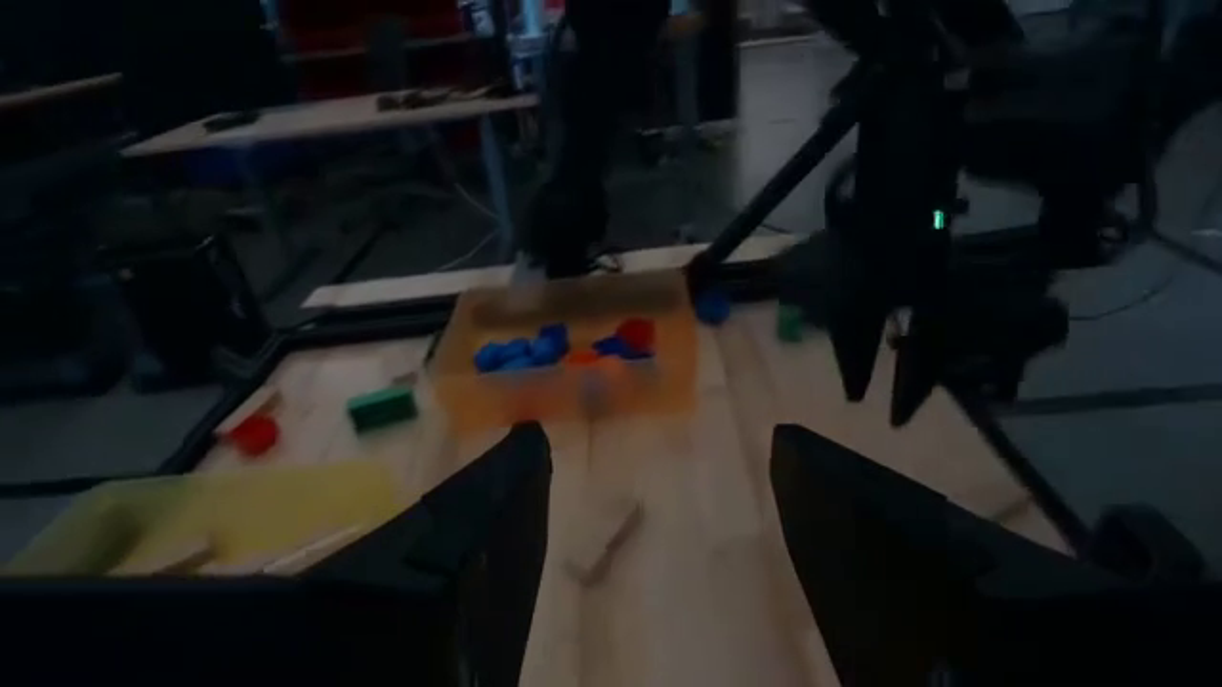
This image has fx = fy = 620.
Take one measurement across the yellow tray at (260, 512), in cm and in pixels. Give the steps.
True size ≈ 26.2 cm
Edge pixels: (37, 537), (404, 499)
Size in the image = √((404 - 37)² + (537 - 499)²) = 369 px
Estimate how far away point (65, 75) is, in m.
3.170
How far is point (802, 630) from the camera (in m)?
0.388
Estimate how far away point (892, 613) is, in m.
0.071
